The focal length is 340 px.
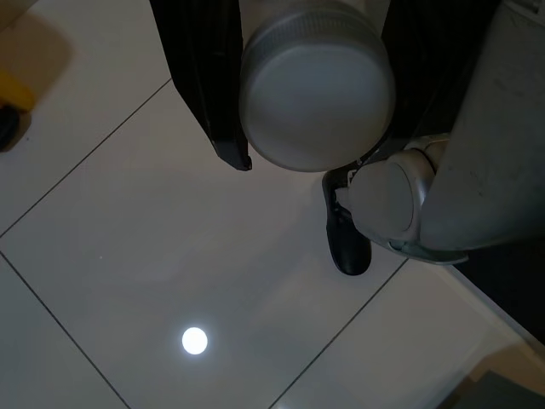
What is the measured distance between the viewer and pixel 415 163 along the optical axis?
0.25 m

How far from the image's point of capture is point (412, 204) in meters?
0.26

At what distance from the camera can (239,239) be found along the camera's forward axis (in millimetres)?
575

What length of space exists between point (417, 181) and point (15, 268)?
67.2 cm

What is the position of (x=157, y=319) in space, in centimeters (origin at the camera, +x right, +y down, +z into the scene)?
(-19.0, 18.8, 56.4)

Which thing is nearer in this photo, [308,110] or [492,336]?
[308,110]

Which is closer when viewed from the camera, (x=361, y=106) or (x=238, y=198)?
(x=361, y=106)

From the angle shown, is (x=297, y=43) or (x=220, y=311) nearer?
(x=297, y=43)

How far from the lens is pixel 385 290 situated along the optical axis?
1.826ft

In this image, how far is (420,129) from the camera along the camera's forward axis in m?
0.08

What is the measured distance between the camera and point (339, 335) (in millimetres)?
552

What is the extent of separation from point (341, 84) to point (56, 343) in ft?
2.22

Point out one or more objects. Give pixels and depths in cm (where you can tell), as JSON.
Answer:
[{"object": "tiled floor", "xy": [128, 256]}, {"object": "silver can", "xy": [316, 94], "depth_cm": 7.5}]

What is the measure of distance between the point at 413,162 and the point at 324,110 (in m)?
0.20

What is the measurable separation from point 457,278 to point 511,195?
0.45m

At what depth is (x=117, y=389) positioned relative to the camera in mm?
551

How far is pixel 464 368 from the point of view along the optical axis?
1.745 ft

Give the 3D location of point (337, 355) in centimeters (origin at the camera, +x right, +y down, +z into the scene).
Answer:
(10.6, 24.2, 54.7)
